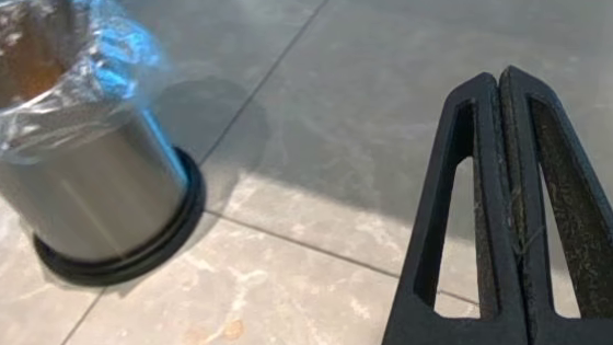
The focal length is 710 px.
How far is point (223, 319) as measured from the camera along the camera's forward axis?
34.38 inches

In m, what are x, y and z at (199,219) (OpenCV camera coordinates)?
(-0.135, 0.061, 0.971)

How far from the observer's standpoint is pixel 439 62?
1.044 metres

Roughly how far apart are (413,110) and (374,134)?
6.8 cm

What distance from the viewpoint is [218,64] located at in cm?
114.4

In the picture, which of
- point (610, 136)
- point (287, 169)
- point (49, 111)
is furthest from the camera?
point (287, 169)

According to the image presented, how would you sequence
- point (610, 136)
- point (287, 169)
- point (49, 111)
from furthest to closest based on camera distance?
point (287, 169)
point (610, 136)
point (49, 111)

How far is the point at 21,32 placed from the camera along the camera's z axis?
86.7 cm

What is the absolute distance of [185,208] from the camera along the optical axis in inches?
37.77

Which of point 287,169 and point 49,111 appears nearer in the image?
point 49,111

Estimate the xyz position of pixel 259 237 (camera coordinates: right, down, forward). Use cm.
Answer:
(-5.5, 8.2, 93.1)

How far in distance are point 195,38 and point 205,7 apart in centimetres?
7.9

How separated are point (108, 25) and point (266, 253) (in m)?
0.330

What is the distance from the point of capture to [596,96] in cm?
93.7

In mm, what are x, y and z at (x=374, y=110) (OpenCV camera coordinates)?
(101, -91, 1015)

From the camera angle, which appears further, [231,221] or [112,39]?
[231,221]

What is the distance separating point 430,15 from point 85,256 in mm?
612

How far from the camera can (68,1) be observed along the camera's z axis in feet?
2.712

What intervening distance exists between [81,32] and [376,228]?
0.415 m

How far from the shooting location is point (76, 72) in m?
0.751

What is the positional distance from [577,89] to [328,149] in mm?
364

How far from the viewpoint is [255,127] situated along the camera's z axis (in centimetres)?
104.7
